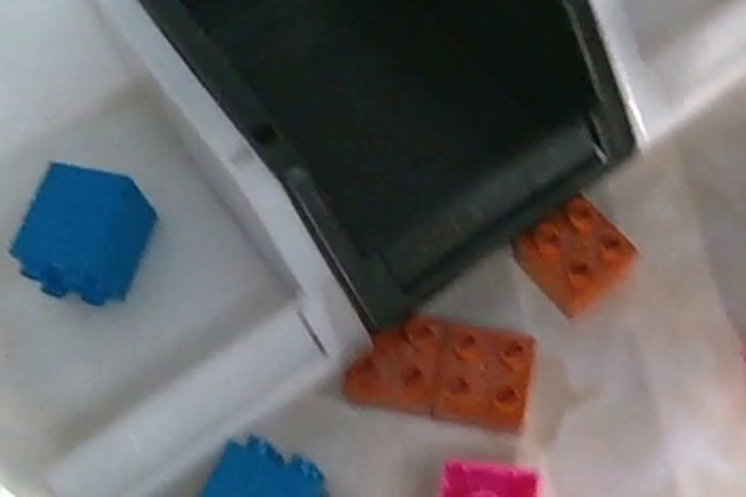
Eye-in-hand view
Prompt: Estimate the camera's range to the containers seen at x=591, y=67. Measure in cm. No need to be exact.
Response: 29 centimetres

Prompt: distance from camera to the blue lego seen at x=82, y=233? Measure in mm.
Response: 294 millimetres

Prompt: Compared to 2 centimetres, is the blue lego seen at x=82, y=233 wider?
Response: yes

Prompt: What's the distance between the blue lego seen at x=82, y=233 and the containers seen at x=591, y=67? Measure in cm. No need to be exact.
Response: 19 centimetres

